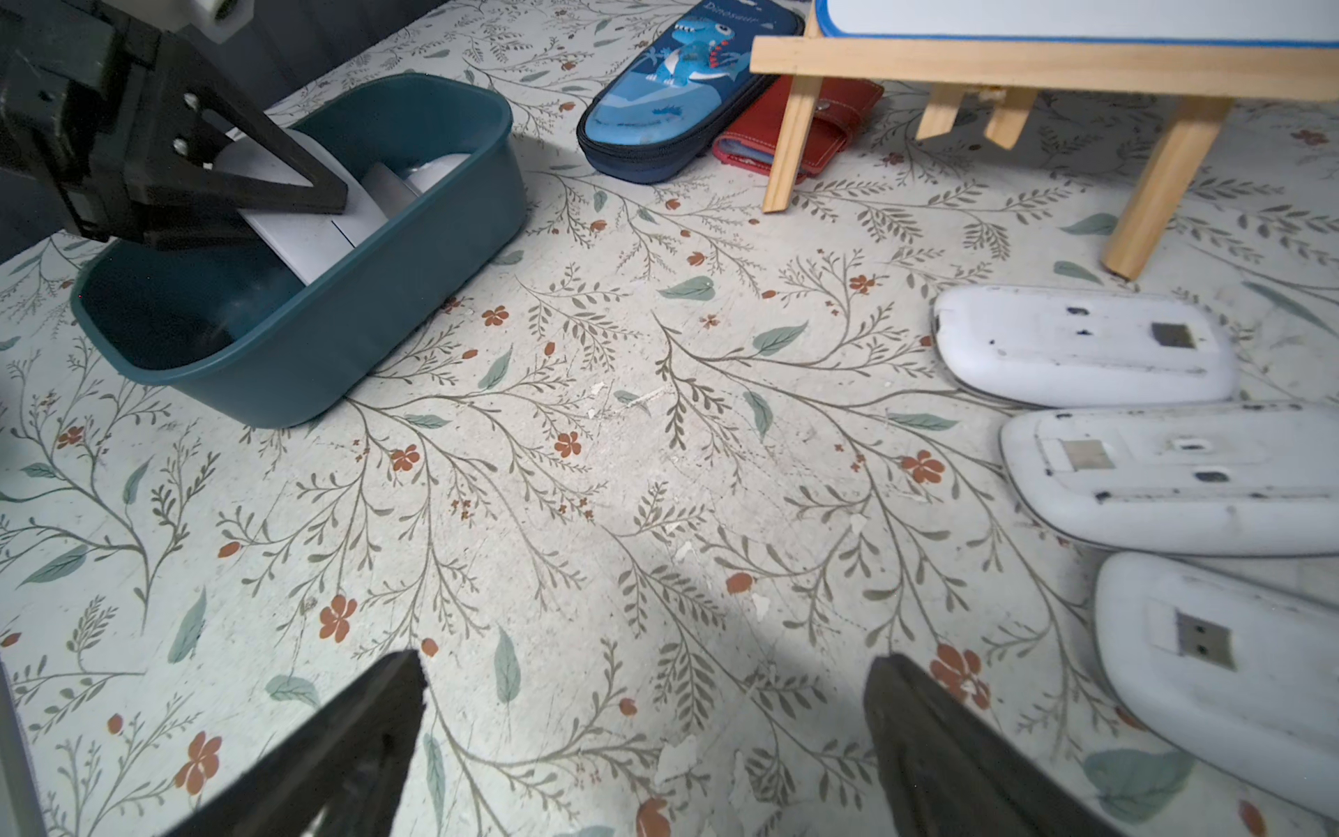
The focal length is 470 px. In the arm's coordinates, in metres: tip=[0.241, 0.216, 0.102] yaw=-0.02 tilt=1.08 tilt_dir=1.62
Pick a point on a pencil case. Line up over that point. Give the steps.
Pencil case: pixel (687, 87)
Where the gripper would land: (685, 718)
Offset right in the picture ≈ 0.019 m
Offset up in the picture ≈ 0.356 m
Picture right, in the arm's axes = (cos(yaw), sin(yaw)) = (cos(-0.02), sin(-0.02)) = (1.000, -0.020)
Picture up, in the arm's axes = (-sin(yaw), cos(yaw)) = (0.020, 1.000)
Move = offset right * picture right + offset up * picture up = 0.019 * (1.000, -0.020) + 0.356 * (0.020, 1.000) = (0.026, 0.356) m
New position = tip + move = (0.241, 0.216) + (0.026, 0.356) = (0.267, 0.572) m
Length of the move = sqrt(0.026^2 + 0.356^2) = 0.357 m
Lined up before moving (within 0.02 m)? 0.357 >= 0.02, so no
